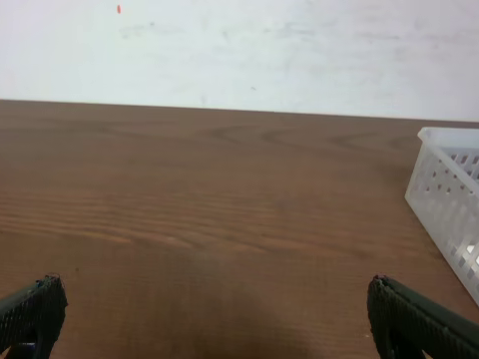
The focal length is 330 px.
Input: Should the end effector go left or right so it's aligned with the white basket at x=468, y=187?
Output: Right
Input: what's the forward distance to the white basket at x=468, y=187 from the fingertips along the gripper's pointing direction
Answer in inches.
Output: 6.9 inches
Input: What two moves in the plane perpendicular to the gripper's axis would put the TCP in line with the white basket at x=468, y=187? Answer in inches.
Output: 8.7 inches right; 2.2 inches down
